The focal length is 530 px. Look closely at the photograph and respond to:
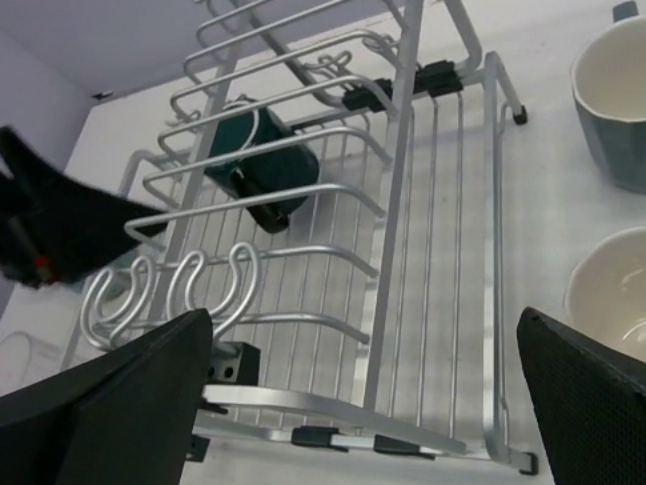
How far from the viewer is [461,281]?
16.87 inches

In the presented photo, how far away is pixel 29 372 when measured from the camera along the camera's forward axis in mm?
700

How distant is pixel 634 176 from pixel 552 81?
15.2cm

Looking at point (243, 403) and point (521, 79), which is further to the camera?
point (521, 79)

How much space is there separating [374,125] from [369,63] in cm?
9.6

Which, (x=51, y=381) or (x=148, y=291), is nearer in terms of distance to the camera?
(x=51, y=381)

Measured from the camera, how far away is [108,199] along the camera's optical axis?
1.170 ft

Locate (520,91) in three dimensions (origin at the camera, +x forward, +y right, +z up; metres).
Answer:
(0.476, 0.185, 0.142)

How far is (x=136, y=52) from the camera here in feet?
2.810

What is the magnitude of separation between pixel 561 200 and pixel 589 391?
352 mm

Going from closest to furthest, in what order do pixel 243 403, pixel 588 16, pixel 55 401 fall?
pixel 55 401
pixel 243 403
pixel 588 16

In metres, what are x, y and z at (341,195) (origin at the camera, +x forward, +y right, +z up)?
(0.542, 0.020, 0.049)

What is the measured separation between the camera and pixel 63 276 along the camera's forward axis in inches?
13.34

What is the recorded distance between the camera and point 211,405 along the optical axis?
0.198 metres

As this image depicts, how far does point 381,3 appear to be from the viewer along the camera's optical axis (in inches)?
25.51

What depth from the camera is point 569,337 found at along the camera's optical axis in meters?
0.108

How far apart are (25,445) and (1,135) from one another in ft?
0.958

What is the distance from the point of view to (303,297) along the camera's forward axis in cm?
51.4

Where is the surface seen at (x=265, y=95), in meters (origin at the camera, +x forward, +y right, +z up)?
(0.688, -0.073, 0.191)

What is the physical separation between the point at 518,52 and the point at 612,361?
1.558 feet

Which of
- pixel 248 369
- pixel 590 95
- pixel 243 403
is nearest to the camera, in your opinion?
pixel 243 403

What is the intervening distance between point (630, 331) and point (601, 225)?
0.085 meters

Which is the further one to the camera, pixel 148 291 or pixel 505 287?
pixel 505 287
